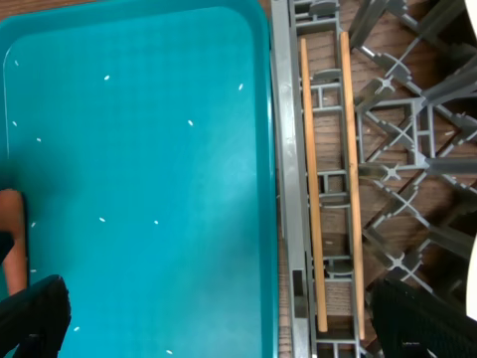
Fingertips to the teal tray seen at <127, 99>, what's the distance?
26 centimeters
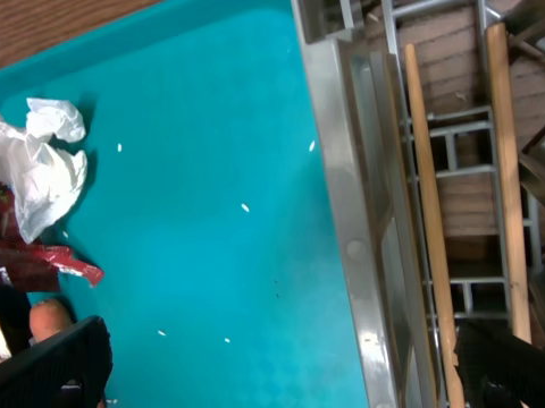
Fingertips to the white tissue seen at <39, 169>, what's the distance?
23 centimeters
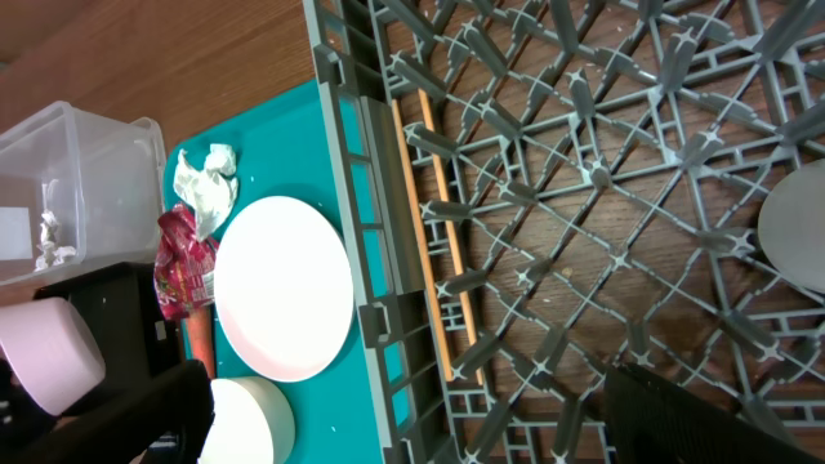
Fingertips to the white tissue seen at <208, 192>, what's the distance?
43 centimeters
